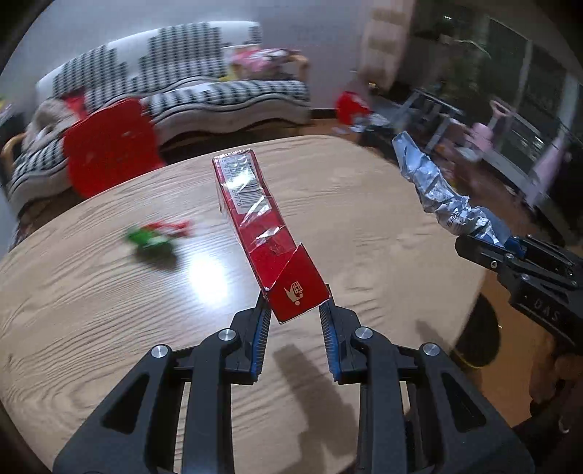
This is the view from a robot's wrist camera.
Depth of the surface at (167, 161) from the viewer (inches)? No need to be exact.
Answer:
33 in
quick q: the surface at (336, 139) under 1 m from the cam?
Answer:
yes
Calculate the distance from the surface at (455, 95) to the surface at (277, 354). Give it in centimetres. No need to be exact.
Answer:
267 cm
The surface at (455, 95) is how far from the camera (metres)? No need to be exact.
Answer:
1.50 m
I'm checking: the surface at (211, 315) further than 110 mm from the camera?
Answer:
yes
